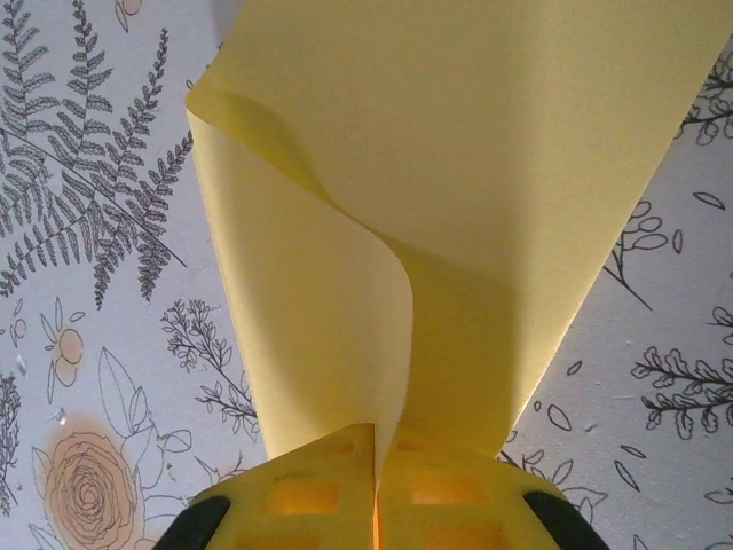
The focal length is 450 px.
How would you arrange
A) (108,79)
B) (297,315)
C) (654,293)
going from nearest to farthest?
(654,293) < (297,315) < (108,79)

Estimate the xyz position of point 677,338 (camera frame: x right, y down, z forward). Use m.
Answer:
(0.052, 0.011, 0.075)

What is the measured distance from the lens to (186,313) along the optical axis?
115mm

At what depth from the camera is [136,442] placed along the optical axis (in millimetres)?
122

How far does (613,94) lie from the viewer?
0.253ft

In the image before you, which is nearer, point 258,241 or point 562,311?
point 562,311

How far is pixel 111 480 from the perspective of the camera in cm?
12.6

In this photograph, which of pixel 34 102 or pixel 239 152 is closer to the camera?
pixel 239 152

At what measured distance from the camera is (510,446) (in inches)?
3.36

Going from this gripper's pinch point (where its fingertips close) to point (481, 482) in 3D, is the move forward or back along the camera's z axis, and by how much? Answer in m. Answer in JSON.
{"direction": "back", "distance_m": 0.026}

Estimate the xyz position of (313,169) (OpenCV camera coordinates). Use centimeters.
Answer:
(-1.3, -2.4, 10.1)

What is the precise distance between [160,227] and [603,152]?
4.14 inches

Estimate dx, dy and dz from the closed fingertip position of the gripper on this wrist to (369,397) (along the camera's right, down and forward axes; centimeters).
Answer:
(-0.1, -0.9, 0.3)

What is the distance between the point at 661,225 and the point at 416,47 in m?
0.057

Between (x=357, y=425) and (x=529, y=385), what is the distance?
0.034 metres

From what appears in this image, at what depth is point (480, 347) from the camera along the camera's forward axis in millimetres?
87

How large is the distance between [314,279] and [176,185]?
0.048m

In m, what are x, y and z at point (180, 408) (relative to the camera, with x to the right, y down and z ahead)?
(-0.050, 0.035, 0.116)

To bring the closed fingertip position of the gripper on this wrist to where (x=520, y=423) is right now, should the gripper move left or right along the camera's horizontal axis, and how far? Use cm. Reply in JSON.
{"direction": "right", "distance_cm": 2.7}

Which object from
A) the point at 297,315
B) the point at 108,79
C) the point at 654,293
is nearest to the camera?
the point at 654,293

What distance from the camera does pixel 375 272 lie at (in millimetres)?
96

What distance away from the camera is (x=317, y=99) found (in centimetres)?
10.0

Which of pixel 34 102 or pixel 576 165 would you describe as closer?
pixel 576 165

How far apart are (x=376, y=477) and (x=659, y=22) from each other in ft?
0.287

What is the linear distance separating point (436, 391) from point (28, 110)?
0.151 metres

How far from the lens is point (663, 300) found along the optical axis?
7.6cm

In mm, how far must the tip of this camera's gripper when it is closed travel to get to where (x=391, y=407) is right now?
8
